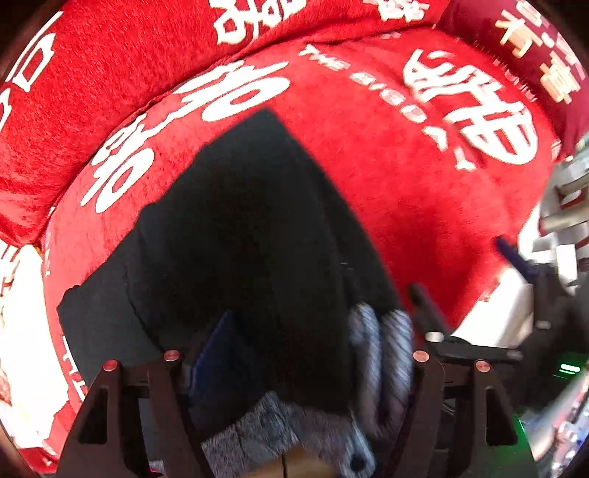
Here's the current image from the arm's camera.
Need depth of the red sofa cover seen at [405, 206] from the camera.
Answer:
around 201 millimeters
Figure out whether pixel [380, 79] or pixel [416, 256] is nearer the camera.
Answer:
pixel [416, 256]
Give an estimate of the distance between pixel [380, 79] and the red sofa cover seen at [405, 206].
Answer:
around 245 millimeters
Give me the range from the camera to pixel [141, 193].
Answer:
around 233 millimeters
Does pixel [260, 75] fall at a range of less than 100 millimeters from the camera?
Answer:
nope
